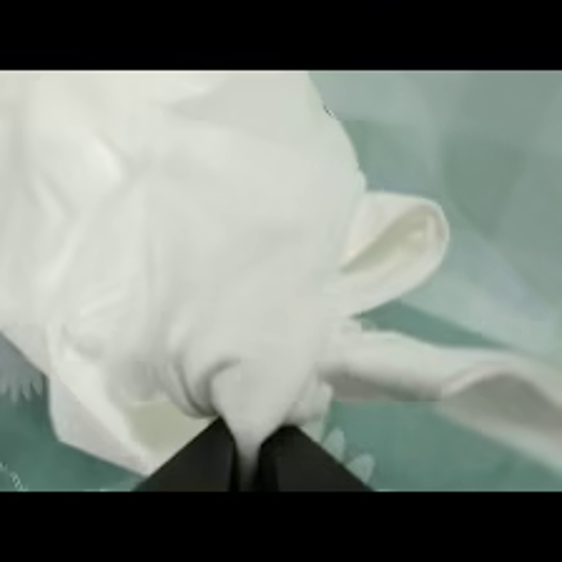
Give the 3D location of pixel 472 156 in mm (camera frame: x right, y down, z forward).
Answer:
(109, -74, 273)

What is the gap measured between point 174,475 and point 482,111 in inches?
8.96

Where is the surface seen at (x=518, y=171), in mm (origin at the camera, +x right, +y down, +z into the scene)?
(124, -64, 260)

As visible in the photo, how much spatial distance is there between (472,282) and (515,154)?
2.37 inches

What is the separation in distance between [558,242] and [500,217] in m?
0.027

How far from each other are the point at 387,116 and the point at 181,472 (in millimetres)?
231

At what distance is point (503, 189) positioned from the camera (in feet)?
0.865

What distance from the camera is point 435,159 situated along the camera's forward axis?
28.4cm

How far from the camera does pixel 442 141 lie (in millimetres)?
282

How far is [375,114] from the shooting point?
0.990ft

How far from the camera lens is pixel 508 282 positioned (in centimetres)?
25.9

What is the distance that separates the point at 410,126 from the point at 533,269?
0.313 ft

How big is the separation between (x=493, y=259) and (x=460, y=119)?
2.80 inches

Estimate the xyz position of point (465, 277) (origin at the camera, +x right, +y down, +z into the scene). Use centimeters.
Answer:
(10.4, -1.7, 27.0)

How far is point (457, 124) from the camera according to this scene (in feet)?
0.914

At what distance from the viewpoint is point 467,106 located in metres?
0.275

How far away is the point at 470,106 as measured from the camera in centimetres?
27.4

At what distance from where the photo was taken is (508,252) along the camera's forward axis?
0.853 feet
